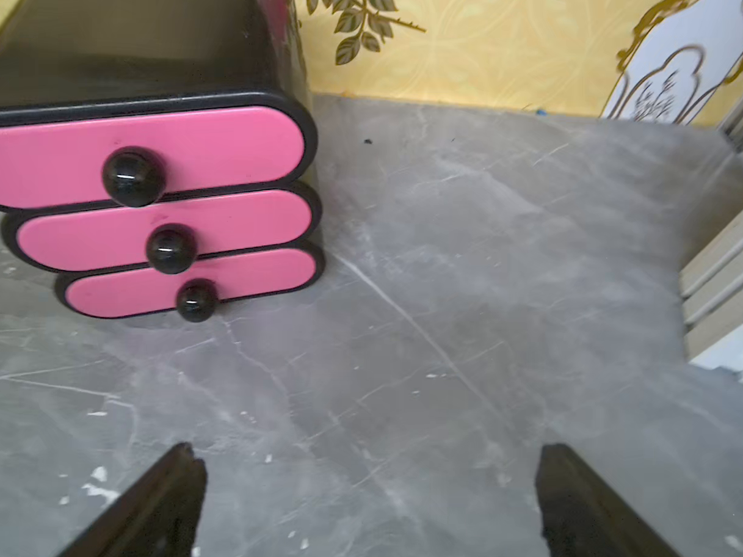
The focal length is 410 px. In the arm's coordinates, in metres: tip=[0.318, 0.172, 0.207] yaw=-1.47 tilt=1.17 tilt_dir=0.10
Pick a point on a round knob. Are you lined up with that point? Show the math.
Round knob: pixel (132, 178)
Going straight down, the gripper lands at: (359, 554)
Offset right in the image ≈ -0.121 m
Offset up in the image ≈ 0.133 m
Image right, in the arm's axes = (cos(yaw), sin(yaw)) = (cos(-1.47), sin(-1.47)) = (0.101, -0.995)
Image up, in the arm's axes = (-sin(yaw), cos(yaw)) = (0.995, 0.101)
Move = offset right × image right + offset up × image up = -0.121 × (0.101, -0.995) + 0.133 × (0.995, 0.101) = (0.120, 0.134) m
Target = tip + move = (0.318, 0.172) + (0.120, 0.134) = (0.438, 0.306) m
Length of the move = √(0.120² + 0.134²) = 0.180 m
Lined up (within 0.02 m)? 0.180 ≥ 0.02, so no
